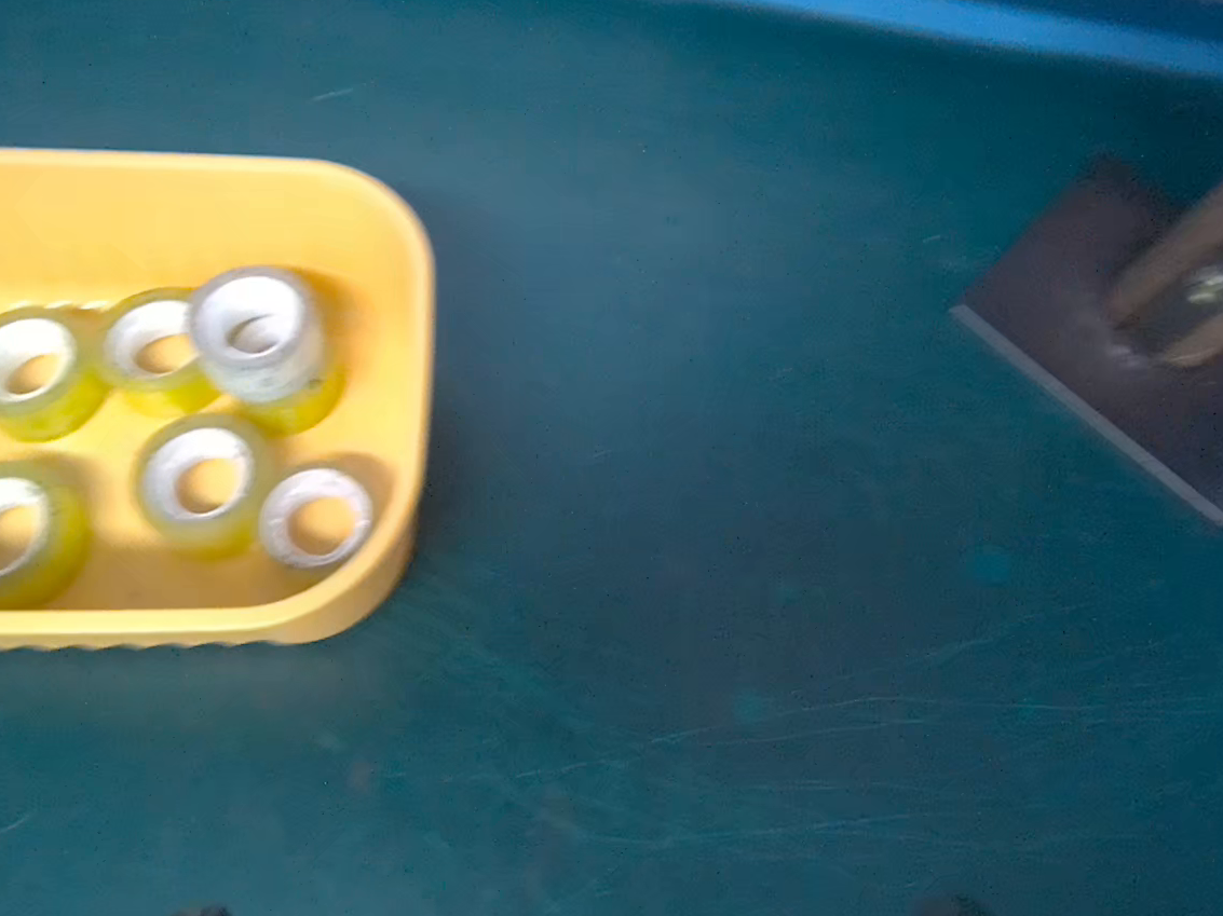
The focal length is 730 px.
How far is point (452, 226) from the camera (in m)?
0.357
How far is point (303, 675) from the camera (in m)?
0.272
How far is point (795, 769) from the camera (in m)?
0.273
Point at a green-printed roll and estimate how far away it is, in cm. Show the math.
Pixel: (211, 437)
Opposite edges: (176, 547), (224, 416)
Span in pixels = √((224 - 176)² + (547 - 416)²) = 140 px
Real span ≈ 5.0 cm
Distance from the camera = focal length × real span / span in pixels = 730 × 5.0 / 140 = 26.1 cm
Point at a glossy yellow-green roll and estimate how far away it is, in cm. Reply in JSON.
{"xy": [24, 572], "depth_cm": 25.2}
